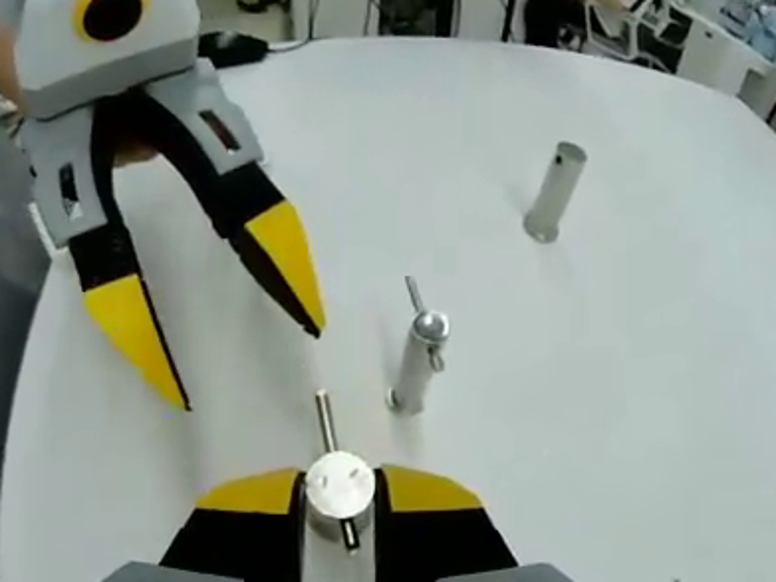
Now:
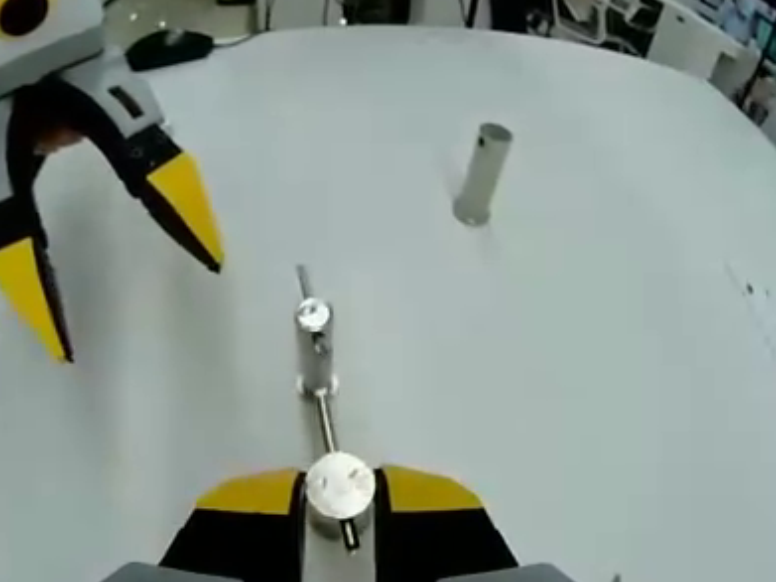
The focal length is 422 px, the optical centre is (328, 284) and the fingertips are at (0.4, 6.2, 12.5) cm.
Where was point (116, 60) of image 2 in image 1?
[207, 78]
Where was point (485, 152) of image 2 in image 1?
[561, 171]
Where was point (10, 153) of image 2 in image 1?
[96, 174]
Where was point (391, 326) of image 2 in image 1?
[475, 340]
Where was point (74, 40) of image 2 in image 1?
[166, 51]
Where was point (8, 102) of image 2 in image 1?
[88, 113]
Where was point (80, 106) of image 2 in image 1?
[167, 128]
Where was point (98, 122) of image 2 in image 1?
[187, 149]
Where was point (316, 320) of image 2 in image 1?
[435, 333]
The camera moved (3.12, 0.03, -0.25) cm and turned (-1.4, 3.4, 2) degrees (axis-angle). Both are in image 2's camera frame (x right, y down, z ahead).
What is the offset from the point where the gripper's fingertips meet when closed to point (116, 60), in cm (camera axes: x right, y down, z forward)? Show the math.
Match in image 1: (207, 78)
Lens distortion: too large to triangulate
Depth ≈ 16.4 cm
Right of the camera ≈ -10.3 cm
Down from the camera ≈ -10.8 cm
Offset = (right, down, depth) - fingertips = (-10.3, -10.8, 16.4) - (0.4, 6.2, 12.5) = (-10.7, -17.0, 3.9) cm
Would the fingertips close on that exact spot? no
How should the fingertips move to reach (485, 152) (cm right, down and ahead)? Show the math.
Match in image 1: (561, 171)
Lens distortion: too large to triangulate
Depth ≈ 21.5 cm
Right of the camera ≈ 8.7 cm
Down from the camera ≈ -7.3 cm
Offset = (right, down, depth) - fingertips = (8.7, -7.3, 21.5) - (0.4, 6.2, 12.5) = (8.3, -13.5, 9.0) cm
Would the fingertips close on that exact spot? no
